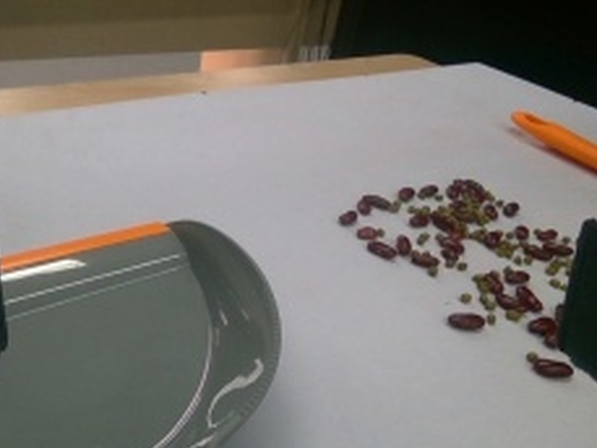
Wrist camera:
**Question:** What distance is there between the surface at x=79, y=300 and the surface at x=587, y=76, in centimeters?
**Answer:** approximately 94.3 cm

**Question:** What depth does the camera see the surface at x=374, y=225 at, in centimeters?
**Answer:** approximately 34.5 cm

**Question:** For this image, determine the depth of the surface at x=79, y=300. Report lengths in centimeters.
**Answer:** approximately 23.3 cm

